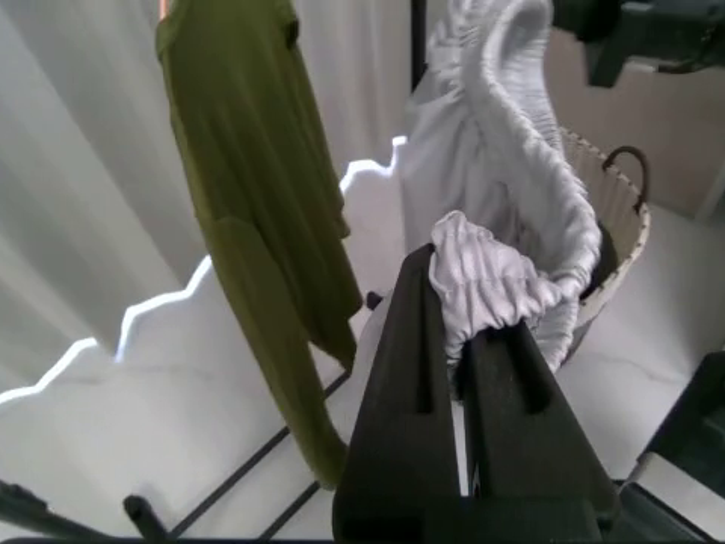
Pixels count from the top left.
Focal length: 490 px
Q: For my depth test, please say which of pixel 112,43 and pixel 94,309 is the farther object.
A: pixel 94,309
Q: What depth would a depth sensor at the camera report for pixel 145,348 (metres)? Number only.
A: 1.31
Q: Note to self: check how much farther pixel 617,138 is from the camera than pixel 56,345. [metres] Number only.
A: 0.21
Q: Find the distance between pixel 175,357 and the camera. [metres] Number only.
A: 1.28
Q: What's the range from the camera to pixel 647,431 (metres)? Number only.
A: 1.03
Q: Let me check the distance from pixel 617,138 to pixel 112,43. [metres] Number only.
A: 1.37
